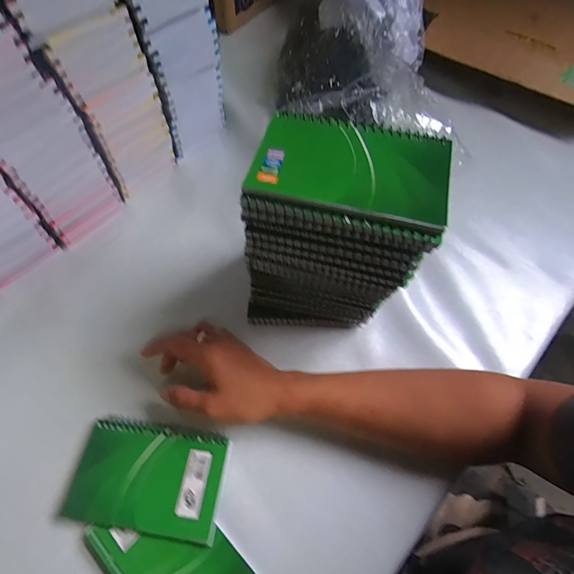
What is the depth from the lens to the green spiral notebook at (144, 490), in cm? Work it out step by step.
Edges: (77, 466), (220, 490)
Physical size across the view ≈ 12.8 cm
Size in pixels = sqrt((220 - 77)^2 + (490 - 466)^2) = 145 px
Focal length ≈ 350 px
Distance = focal length * physical size / size in pixels = 350 * 12.8 / 145 = 30.9 cm
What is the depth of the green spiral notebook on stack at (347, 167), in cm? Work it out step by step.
Edges: (256, 152), (449, 190)
Physical size across the view ≈ 13.2 cm
Size in pixels = sqrt((449 - 256)^2 + (190 - 152)^2) = 197 px
Distance = focal length * physical size / size in pixels = 350 * 13.2 / 197 = 23.5 cm
